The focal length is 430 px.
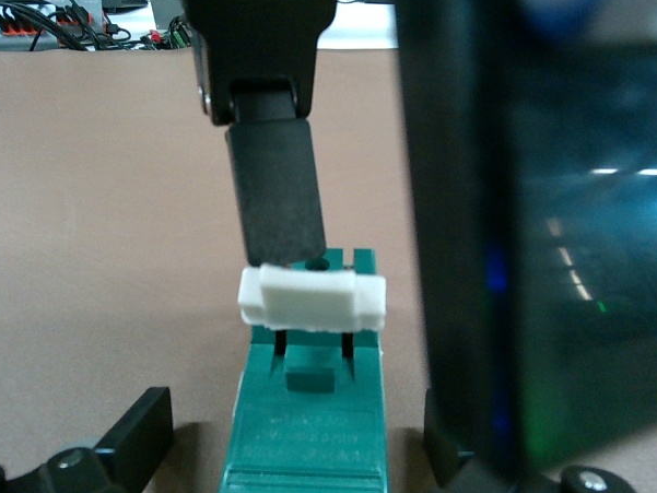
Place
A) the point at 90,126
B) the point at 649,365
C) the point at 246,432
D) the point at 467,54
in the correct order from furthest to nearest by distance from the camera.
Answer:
the point at 90,126 → the point at 467,54 → the point at 649,365 → the point at 246,432

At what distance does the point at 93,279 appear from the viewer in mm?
212

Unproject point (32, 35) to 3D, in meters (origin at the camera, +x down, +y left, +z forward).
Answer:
(-0.303, 0.426, 0.607)

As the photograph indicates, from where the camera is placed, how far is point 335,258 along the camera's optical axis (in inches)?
5.95

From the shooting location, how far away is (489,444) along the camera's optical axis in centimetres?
11.6

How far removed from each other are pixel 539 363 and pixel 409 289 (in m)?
0.07

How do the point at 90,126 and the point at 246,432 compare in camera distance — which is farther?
the point at 90,126

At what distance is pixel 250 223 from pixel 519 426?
0.383ft

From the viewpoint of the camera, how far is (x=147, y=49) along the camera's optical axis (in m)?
0.64

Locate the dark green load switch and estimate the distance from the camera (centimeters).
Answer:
(306,423), 11.8 centimeters

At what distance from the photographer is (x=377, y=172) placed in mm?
308

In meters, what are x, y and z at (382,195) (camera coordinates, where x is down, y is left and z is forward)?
(-0.034, -0.035, 0.282)

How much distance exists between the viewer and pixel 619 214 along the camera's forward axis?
9.70 inches

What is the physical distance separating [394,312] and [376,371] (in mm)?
66

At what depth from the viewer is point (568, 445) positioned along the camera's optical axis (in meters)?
0.14

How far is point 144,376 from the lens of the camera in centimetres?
16.5

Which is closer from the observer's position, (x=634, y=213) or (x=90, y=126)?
(x=634, y=213)

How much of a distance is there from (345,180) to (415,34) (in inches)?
4.52
